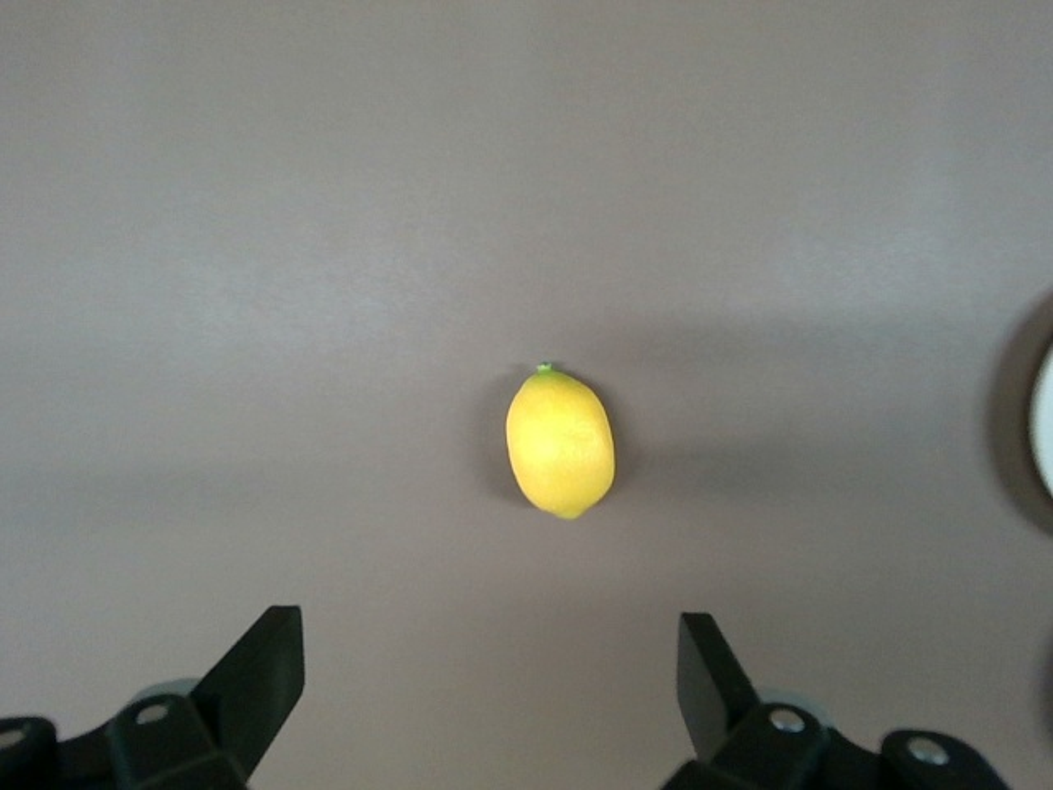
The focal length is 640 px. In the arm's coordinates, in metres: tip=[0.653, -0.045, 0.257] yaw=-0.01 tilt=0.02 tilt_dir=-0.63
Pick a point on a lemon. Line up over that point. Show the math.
Lemon: pixel (561, 443)
Going straight down, the gripper lands at: (510, 471)
Gap right in the picture ≈ 0.030 m
Gap up in the picture ≈ 0.019 m
Picture right, in the arm's axes = (cos(yaw), sin(yaw)) = (cos(-0.01), sin(-0.01)) = (1.000, -0.010)
Picture up, in the arm's axes = (-sin(yaw), cos(yaw)) = (0.010, 1.000)
Move = gap right × picture right + gap up × picture up = 0.030 × (1.000, -0.010) + 0.019 × (0.010, 1.000) = (0.030, 0.019) m
New position = tip + move = (0.653, -0.045) + (0.030, 0.019) = (0.683, -0.026) m
Distance to move = √(0.030² + 0.019²) = 0.036 m
Already lined up (within 0.02 m)? 0.036 ≥ 0.02, so no
